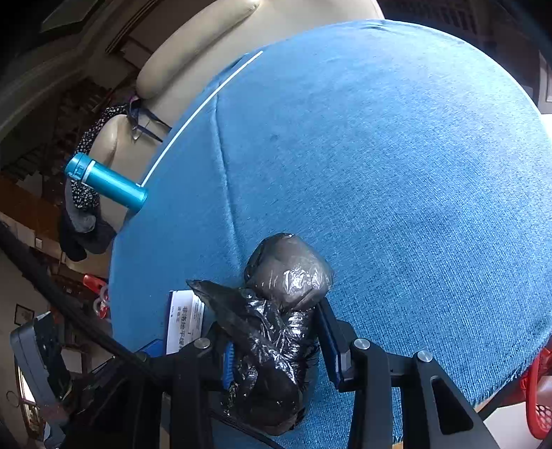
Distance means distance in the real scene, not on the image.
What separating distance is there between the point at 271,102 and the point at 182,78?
0.518 metres

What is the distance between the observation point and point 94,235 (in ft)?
2.903

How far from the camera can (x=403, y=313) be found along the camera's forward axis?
0.098 metres

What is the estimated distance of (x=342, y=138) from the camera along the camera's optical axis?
178mm

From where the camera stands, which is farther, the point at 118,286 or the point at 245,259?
the point at 118,286

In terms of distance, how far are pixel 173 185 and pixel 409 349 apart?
0.403 meters

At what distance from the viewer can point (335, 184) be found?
0.162m

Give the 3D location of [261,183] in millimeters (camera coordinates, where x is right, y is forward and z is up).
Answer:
(-15, 213, 41)

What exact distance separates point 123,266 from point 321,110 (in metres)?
0.467

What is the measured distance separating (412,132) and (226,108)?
354 mm

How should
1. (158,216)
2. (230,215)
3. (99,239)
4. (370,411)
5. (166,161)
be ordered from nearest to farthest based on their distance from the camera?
(370,411), (230,215), (158,216), (166,161), (99,239)

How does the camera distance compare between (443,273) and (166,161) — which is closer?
(443,273)

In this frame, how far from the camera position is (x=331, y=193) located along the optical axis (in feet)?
0.527

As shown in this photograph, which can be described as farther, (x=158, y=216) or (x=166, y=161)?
(x=166, y=161)

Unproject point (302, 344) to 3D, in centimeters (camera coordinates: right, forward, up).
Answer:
(1.3, 9.2, -5.7)

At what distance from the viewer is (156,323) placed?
0.741 ft

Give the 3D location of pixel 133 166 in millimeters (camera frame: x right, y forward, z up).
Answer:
(-608, 765, 264)

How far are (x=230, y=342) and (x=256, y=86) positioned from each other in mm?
420

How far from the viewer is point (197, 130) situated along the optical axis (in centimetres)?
42.4

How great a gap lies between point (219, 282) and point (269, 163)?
127 millimetres

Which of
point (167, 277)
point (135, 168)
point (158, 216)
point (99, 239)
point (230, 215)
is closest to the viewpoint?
point (230, 215)

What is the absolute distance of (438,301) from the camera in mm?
89

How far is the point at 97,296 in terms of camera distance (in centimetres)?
156.7
